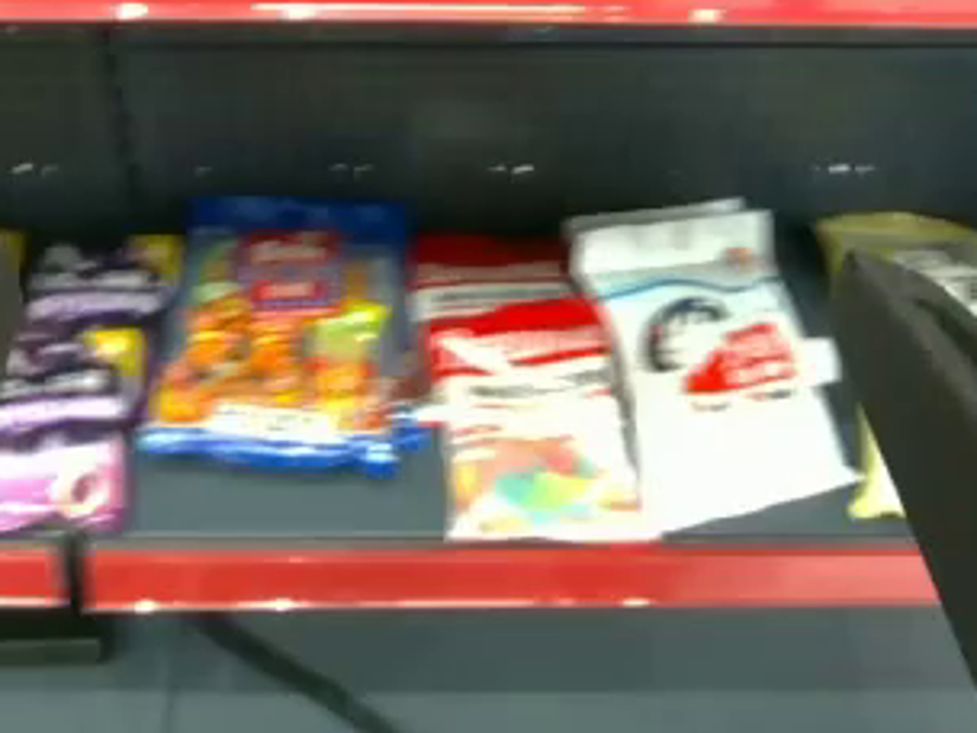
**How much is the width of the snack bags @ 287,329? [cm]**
15.8 centimeters.

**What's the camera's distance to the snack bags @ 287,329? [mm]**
703 millimeters.

